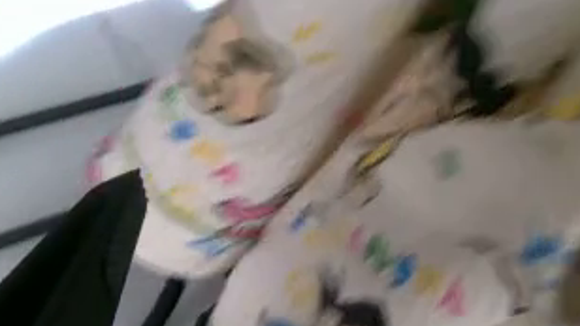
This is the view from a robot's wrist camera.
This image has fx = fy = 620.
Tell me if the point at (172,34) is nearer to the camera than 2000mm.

Yes

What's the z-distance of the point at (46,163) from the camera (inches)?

31.5

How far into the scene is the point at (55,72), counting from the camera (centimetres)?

84.9

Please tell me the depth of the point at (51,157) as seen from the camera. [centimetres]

80.5

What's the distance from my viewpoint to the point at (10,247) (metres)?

0.742

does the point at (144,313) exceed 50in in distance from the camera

No

